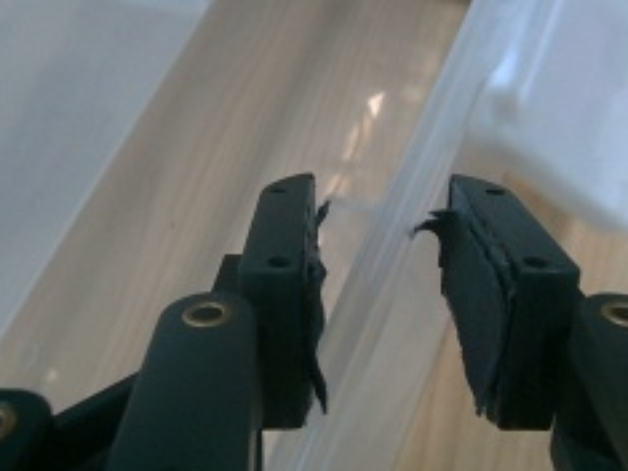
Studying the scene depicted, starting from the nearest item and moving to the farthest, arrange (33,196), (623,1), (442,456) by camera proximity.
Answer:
(623,1) < (442,456) < (33,196)

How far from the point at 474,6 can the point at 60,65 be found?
246 millimetres

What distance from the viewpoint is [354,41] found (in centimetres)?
24.4

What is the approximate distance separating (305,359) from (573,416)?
0.117 feet

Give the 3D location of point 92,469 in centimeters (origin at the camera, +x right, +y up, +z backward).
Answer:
(-2.4, -2.5, -6.3)

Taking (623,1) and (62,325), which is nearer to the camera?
(623,1)

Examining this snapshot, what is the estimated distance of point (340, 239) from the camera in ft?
0.69

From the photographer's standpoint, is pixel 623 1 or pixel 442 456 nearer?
pixel 623 1

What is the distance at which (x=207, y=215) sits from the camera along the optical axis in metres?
0.23

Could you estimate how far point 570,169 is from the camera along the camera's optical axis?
0.12 m

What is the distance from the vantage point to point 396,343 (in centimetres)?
19.0

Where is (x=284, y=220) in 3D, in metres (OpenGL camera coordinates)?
(-0.005, 0.002, -0.094)

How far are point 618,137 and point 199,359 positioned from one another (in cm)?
11.7

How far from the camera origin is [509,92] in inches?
4.27

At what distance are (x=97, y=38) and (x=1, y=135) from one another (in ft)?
0.22

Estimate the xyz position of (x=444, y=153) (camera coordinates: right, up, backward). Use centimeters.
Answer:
(2.2, 1.4, -9.7)

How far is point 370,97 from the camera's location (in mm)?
231

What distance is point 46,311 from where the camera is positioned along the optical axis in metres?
0.24

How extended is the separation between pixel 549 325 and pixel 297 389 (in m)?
0.04

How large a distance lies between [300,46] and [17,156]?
0.14 metres

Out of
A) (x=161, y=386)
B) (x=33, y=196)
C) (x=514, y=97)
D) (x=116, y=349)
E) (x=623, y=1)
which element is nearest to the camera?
(x=161, y=386)

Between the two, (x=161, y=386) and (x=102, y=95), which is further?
(x=102, y=95)

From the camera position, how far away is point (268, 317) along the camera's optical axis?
81mm
